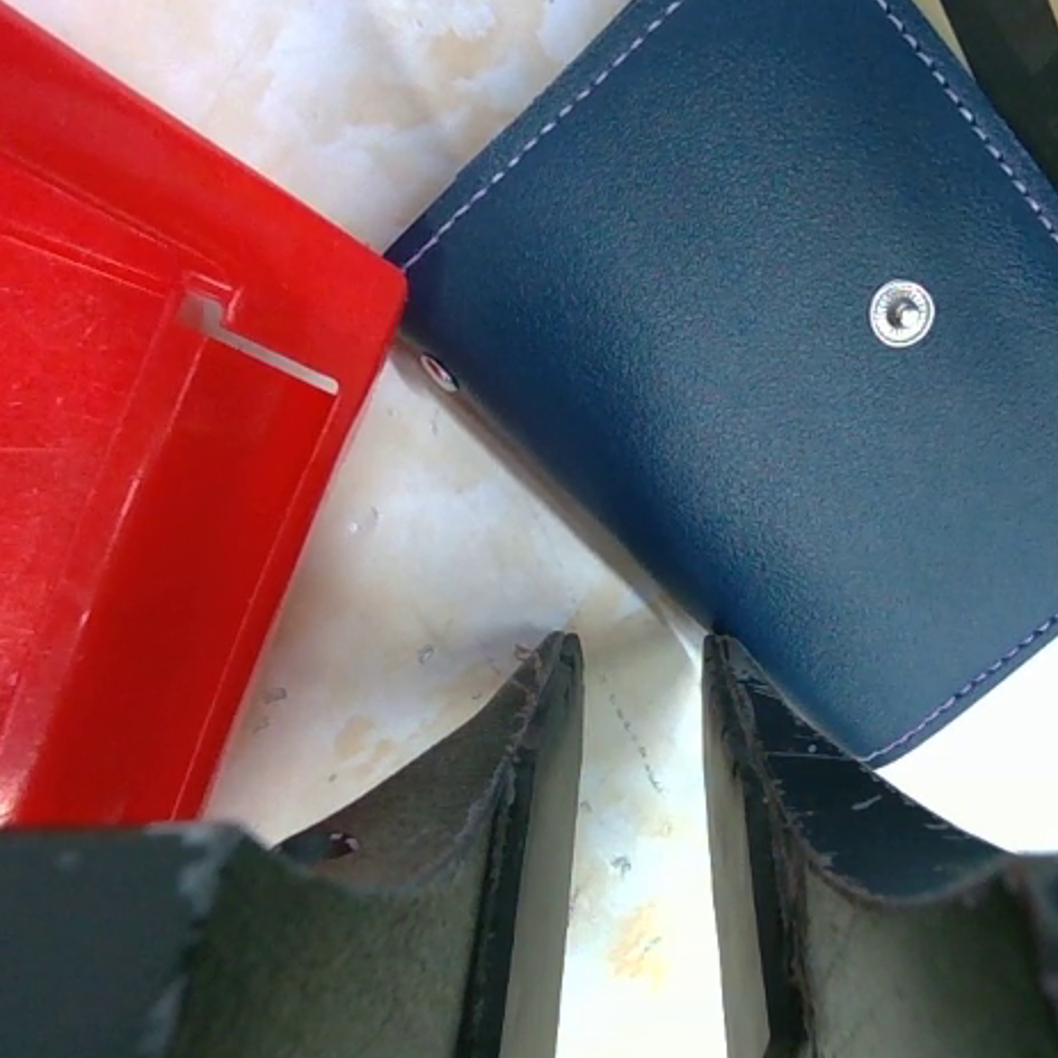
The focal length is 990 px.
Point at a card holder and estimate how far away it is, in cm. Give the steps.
Pixel: (773, 307)
Endpoints: (572, 67), (1055, 631)
Apparent span = √((1055 - 572)² + (631 - 67)²) = 743 px
Physical span ≈ 10.6 cm
Depth = focal length × physical span / apparent span = 990 × 10.6 / 743 = 14.1 cm
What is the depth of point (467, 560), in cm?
14.9
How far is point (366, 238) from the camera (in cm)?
14.1
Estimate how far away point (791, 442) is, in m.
0.139
